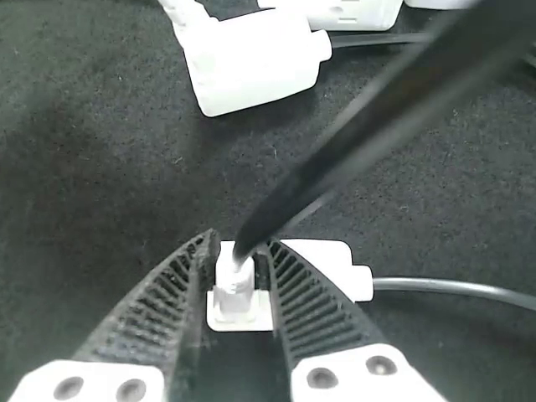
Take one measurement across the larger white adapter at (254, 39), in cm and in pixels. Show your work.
Physical span ≈ 4.9 cm
Opposite edges: (185, 59), (308, 25)
Span in the image = √((308 - 185)² + (59 - 25)²) = 128 px
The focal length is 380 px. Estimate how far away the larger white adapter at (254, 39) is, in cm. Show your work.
Depth = focal length · physical span / span in the image = 380 · 4.9 / 128 = 14.5 cm
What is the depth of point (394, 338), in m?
0.139
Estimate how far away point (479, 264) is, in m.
0.143
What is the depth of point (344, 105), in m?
0.156
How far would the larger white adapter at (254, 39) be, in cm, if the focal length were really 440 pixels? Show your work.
Depth = focal length · physical span / span in the image = 440 · 4.9 / 128 = 16.8 cm
